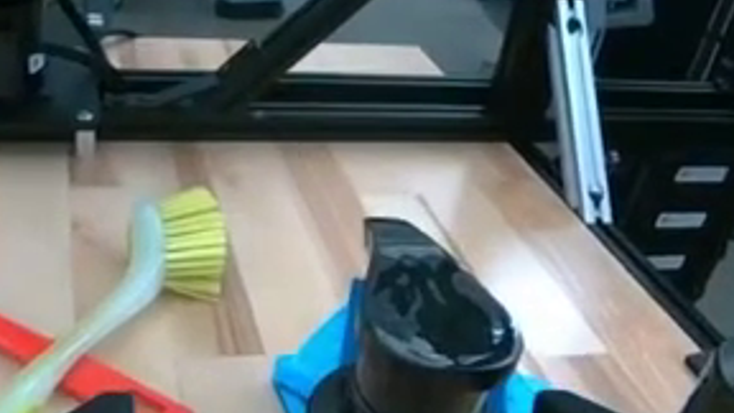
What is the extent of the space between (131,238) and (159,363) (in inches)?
2.93

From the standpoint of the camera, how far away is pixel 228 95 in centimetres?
54.6

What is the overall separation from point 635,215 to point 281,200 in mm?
326

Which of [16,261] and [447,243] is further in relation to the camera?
[447,243]

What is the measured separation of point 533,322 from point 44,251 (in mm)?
261

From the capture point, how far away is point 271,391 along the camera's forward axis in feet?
1.19

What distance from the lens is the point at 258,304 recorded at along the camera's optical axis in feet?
1.36

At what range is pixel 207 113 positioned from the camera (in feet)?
1.79

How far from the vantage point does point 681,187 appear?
695mm

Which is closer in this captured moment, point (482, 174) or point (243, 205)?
point (243, 205)

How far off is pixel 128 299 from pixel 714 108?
0.52 meters

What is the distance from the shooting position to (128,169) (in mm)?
504

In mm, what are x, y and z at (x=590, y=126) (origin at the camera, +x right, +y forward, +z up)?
(142, 567, 51)

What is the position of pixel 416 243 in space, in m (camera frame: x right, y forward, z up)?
(0.007, 0.130, -0.006)

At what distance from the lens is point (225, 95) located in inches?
21.49

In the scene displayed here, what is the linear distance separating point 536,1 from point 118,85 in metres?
0.28

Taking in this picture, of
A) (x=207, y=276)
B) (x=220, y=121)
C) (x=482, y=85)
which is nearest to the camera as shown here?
(x=207, y=276)

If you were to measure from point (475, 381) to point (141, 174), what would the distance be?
1.397 feet

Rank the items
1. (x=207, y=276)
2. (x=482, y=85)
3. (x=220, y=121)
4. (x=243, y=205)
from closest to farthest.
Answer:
(x=207, y=276), (x=243, y=205), (x=220, y=121), (x=482, y=85)

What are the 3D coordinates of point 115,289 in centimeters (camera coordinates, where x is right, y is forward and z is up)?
(-11.9, 37.8, -3.9)

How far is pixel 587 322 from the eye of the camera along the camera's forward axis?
45.3cm

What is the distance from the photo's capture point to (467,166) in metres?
0.59

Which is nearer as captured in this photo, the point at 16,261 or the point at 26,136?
the point at 16,261
